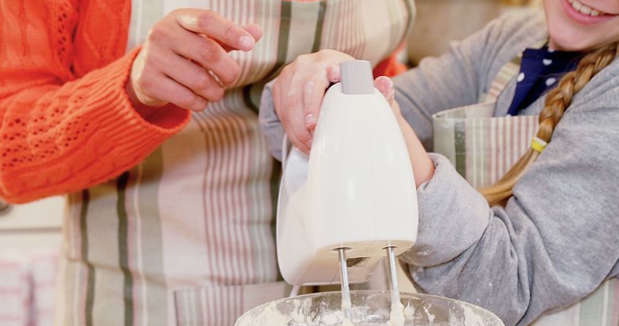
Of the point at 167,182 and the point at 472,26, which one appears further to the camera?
the point at 472,26

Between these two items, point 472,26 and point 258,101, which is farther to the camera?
point 472,26

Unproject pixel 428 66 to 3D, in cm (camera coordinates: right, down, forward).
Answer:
(15, -12, 116)

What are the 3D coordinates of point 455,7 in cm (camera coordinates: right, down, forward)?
(37, -39, 233)

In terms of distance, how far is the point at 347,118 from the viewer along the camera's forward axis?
2.13 ft

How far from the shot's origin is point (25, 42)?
960mm

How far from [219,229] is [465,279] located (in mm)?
314

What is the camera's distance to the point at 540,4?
200cm

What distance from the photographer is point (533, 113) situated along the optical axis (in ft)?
3.28

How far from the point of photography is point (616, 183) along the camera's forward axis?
859mm

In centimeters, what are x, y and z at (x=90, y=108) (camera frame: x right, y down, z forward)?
(-21, -5, 88)

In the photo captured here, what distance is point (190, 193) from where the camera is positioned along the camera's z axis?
1057 millimetres

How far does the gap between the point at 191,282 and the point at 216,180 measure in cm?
12

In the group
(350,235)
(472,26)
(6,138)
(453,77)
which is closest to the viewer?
(350,235)

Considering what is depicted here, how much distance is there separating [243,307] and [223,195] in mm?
133

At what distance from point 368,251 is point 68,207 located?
1.83 feet

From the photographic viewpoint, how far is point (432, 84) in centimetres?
114

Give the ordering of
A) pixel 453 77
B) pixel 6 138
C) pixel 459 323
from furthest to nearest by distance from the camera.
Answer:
pixel 453 77
pixel 6 138
pixel 459 323

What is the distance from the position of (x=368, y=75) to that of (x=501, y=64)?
0.48 metres

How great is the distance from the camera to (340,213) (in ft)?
2.08

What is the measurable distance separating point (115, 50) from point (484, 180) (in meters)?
0.43

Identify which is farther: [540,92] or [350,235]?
[540,92]

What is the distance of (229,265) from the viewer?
107 cm
